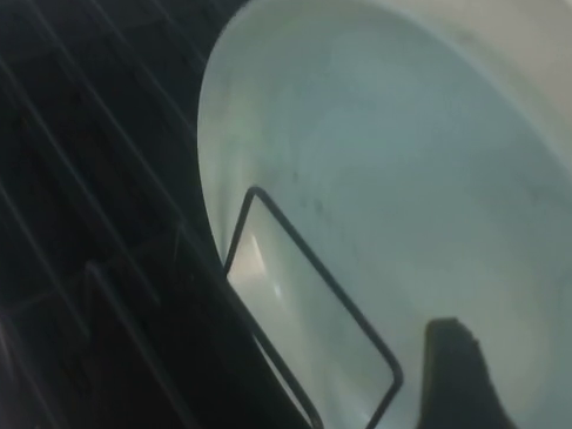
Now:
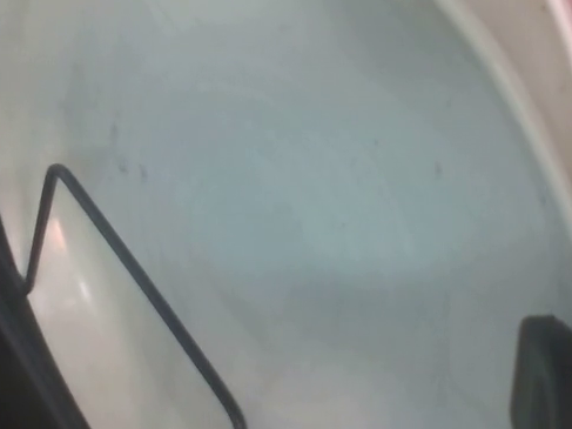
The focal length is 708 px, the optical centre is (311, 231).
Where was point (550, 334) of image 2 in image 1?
on the gripper
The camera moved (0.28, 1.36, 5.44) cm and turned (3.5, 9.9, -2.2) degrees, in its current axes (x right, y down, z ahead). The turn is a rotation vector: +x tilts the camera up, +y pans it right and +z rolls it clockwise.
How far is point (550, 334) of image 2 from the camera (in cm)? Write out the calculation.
Match in image 1: it moves with the camera, so can't triangulate
Depth ~ 10.7 cm
